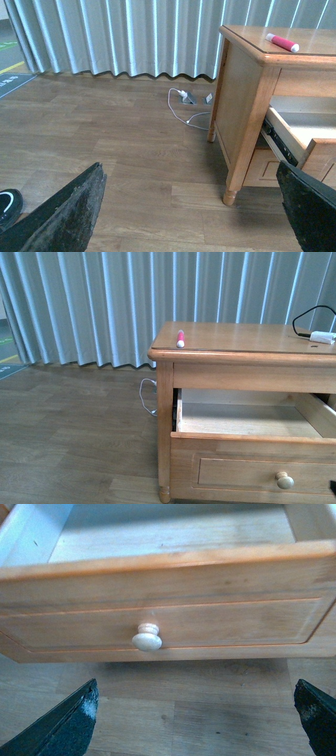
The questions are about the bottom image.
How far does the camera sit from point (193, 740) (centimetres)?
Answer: approximately 46.0 cm
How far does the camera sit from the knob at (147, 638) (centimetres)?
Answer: approximately 19.5 cm
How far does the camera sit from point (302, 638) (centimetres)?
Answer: approximately 21.0 cm
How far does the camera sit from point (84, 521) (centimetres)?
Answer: approximately 37.3 cm
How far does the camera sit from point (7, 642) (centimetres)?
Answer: approximately 24.4 cm
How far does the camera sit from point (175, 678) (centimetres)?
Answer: approximately 53.4 cm
